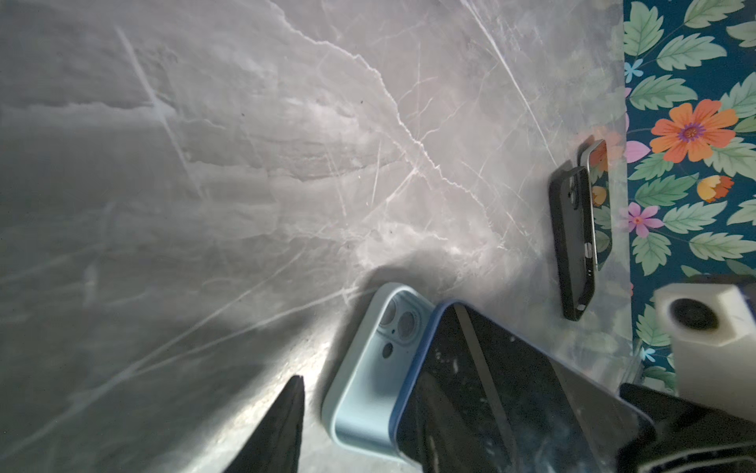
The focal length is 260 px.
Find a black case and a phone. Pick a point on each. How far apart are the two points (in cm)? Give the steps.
Black case: at (570, 245), depth ≈ 27.8 cm
Phone: at (490, 389), depth ≈ 13.1 cm
Offset across the image ≈ 16.9 cm
Depth offset = 27.8 - 13.1 = 14.7 cm
Total distance = √(offset across the image² + depth offset²) = √(16.9² + 14.7²) = 22.4 cm
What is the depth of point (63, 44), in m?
0.073
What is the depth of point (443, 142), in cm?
16.7
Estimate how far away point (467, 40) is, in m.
0.180
